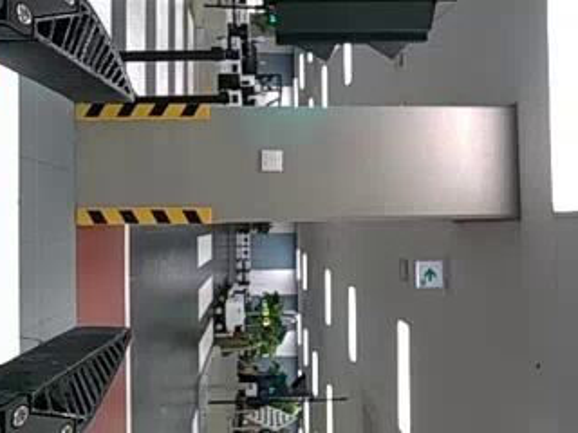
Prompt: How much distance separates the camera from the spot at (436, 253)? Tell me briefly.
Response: From the viewpoint of this photo, the spot at (436, 253) is 3.630 meters away.

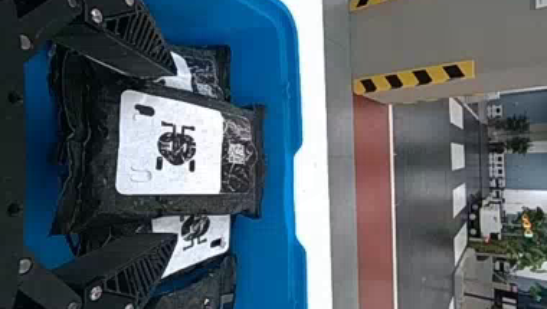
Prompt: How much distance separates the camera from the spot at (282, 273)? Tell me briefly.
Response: From the viewpoint of this photo, the spot at (282, 273) is 0.263 meters away.

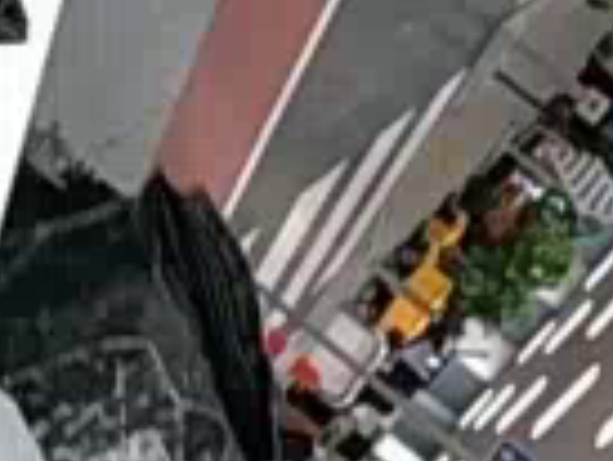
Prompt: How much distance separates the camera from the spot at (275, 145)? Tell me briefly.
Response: From the viewpoint of this photo, the spot at (275, 145) is 4.282 meters away.

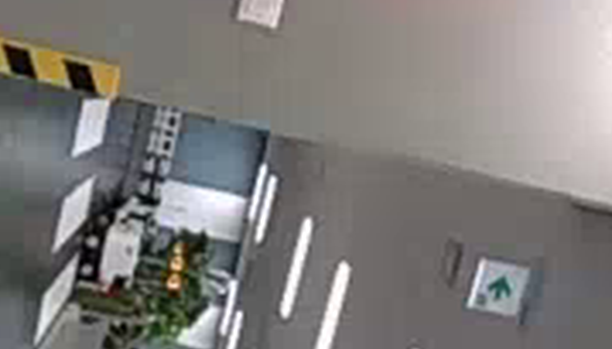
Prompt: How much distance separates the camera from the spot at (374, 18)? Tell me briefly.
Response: From the viewpoint of this photo, the spot at (374, 18) is 2.264 meters away.

